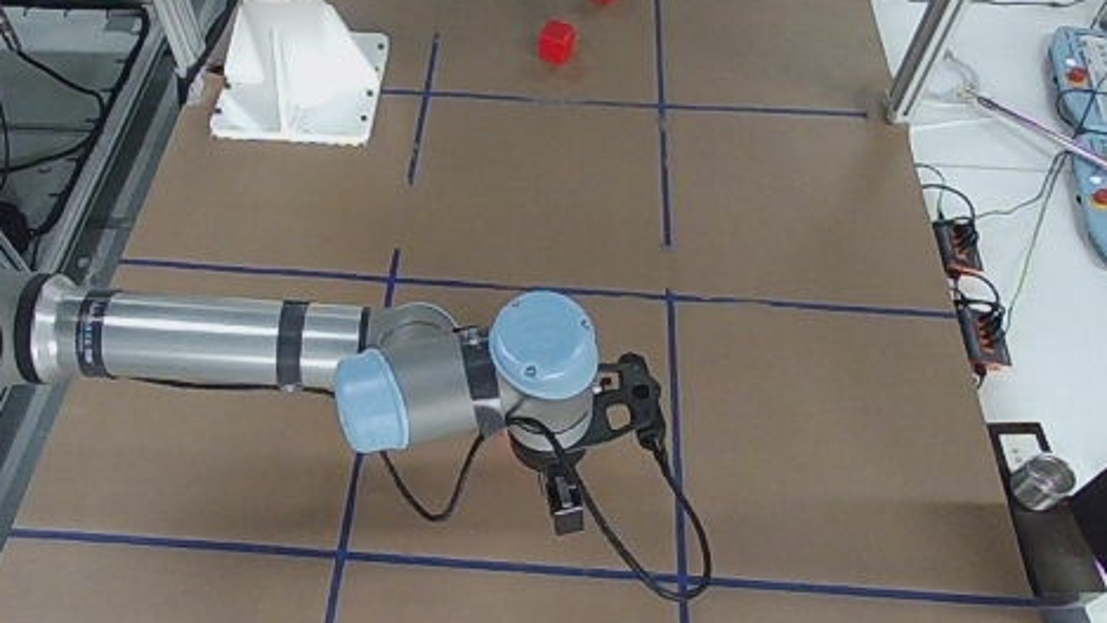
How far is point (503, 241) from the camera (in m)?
1.298
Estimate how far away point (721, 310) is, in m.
1.230
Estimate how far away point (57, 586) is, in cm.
100.5
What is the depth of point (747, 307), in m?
1.229
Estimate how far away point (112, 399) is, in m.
1.138
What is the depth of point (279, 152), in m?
1.405
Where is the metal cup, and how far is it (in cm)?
(1042, 482), 108.7 cm
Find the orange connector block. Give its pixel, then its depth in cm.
(957, 234), 138.7 cm
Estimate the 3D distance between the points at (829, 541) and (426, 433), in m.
0.622
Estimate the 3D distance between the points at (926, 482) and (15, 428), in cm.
193.7
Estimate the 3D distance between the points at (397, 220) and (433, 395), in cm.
73.4
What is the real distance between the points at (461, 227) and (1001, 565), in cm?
82.6
